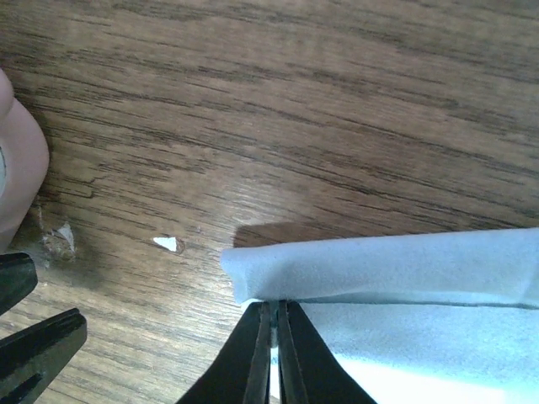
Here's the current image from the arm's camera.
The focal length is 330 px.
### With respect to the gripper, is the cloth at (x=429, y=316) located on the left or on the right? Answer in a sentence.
In the photo, the cloth is found to the right of the gripper.

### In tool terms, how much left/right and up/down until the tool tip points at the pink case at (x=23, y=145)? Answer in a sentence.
To point right at the pink case, I need to shift 7.0 cm to the left and 4.7 cm up.

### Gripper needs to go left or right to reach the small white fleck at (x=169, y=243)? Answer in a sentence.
To bring the tool in line with the small white fleck at (x=169, y=243), nudge it left.

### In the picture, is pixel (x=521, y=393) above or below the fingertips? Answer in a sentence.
In the picture, pixel (x=521, y=393) is below the fingertips.

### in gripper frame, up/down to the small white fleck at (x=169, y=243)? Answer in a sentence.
In gripper coordinates, the vertical delta from the gripper's pointing axis to the small white fleck at (x=169, y=243) is 1.7 cm up.

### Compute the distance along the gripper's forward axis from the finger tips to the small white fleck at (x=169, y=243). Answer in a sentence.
The forward offset of the small white fleck at (x=169, y=243) from the gripper's fingertips along the approach axis is 1.4 cm.

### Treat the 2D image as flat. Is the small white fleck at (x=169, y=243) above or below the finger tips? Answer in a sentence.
In the 2D image, the small white fleck at (x=169, y=243) is above the finger tips.

